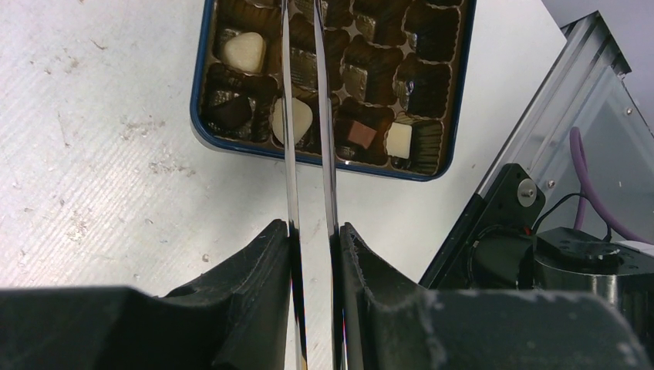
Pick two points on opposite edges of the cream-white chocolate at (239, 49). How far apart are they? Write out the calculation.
Real size ≈ 2.8 cm
Edge pixels: (222, 47), (264, 54)
Apparent size = √((264 − 222)² + (54 − 47)²) = 43 px
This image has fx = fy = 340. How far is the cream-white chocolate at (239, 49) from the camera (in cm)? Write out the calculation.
Depth = focal length × real size ÷ apparent size = 340 × 2.8 ÷ 43 = 22.1 cm
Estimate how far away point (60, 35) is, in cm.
20.3
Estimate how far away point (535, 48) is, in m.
0.357
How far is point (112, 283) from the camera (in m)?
0.223
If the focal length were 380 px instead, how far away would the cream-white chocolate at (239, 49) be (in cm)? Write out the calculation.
Depth = focal length × real size ÷ apparent size = 380 × 2.8 ÷ 43 = 24.7 cm
